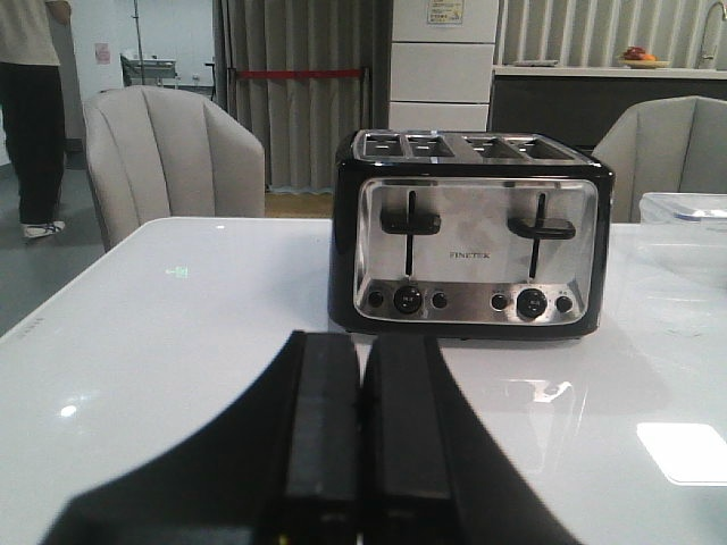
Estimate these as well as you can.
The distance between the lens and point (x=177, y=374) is 481 mm.
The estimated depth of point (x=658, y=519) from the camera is 337 mm.
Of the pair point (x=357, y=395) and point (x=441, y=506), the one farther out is point (x=357, y=395).
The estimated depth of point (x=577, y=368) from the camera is 502 mm.
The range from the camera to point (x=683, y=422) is 428 mm.
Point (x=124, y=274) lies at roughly 692 mm from the camera.
